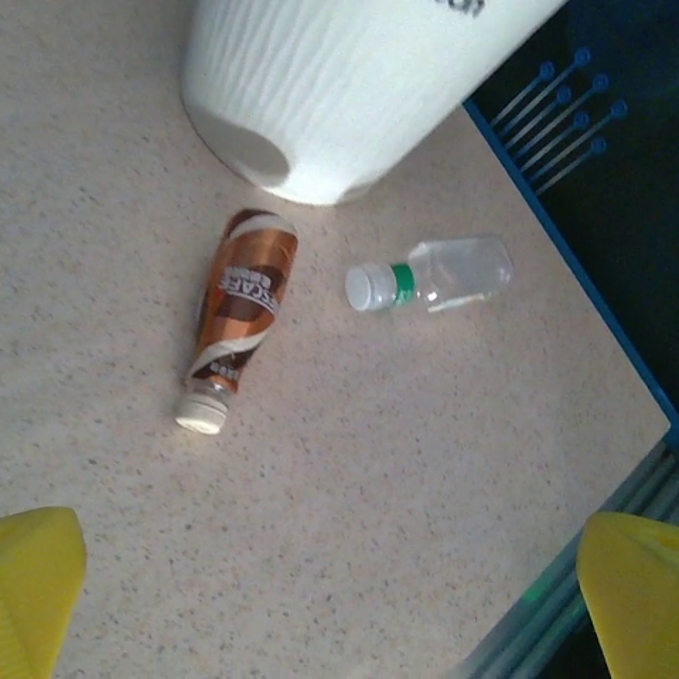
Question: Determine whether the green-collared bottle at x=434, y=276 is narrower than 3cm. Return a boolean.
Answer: false

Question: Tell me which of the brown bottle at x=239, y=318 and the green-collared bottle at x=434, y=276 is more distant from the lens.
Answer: the green-collared bottle

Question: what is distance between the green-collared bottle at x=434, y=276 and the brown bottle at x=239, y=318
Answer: 18.9cm

